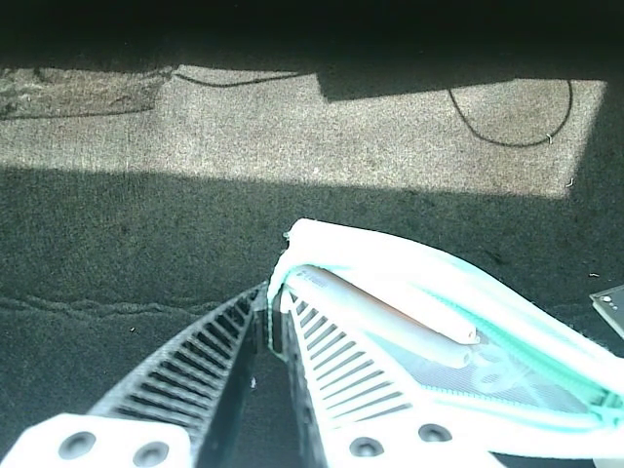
In this image, the depth of pixel (533, 112) is roughly 28 cm.
In the real scene, pixel (314, 77) and pixel (200, 383) are separated by 23 cm, point to point.
Looking through the camera, pixel (314, 77) is about 28 cm away.
Of pixel (200, 383) and pixel (3, 415), nearest the camera position is pixel (200, 383).
